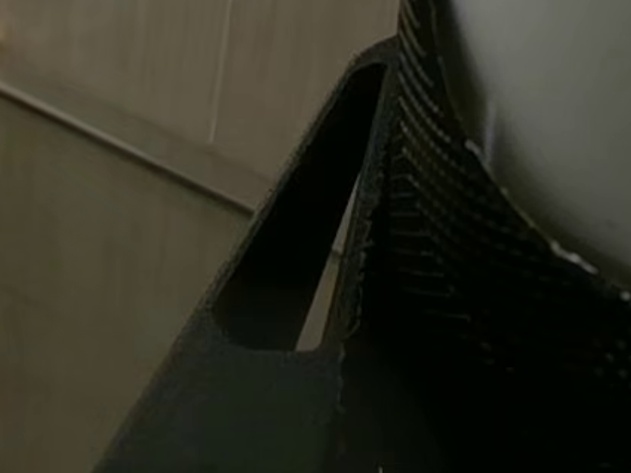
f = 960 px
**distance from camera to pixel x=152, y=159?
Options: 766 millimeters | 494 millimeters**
766 millimeters

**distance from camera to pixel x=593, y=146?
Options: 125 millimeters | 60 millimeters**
60 millimeters

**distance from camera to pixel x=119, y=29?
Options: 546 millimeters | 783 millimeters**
783 millimeters

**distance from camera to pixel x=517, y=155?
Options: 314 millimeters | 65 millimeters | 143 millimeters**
65 millimeters

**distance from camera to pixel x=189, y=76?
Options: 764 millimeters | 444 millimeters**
764 millimeters

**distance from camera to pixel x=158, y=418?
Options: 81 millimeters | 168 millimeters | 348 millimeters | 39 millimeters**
81 millimeters

